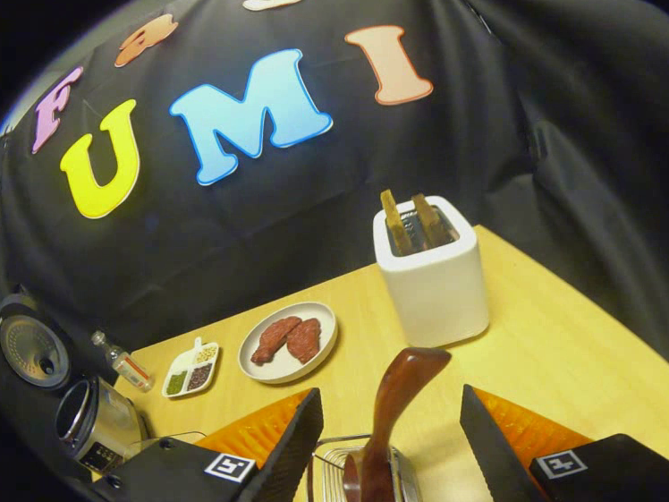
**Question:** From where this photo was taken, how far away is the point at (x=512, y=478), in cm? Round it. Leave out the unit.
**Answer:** 5

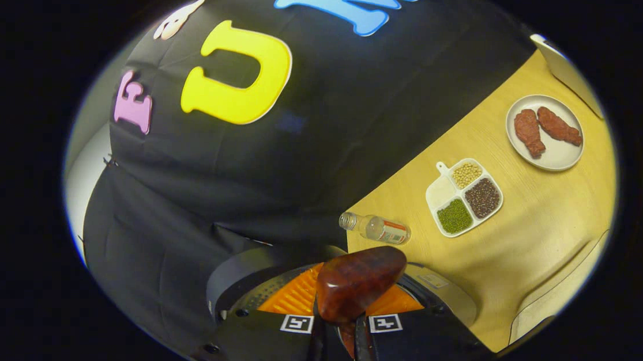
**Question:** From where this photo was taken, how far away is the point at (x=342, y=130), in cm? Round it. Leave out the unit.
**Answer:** 48

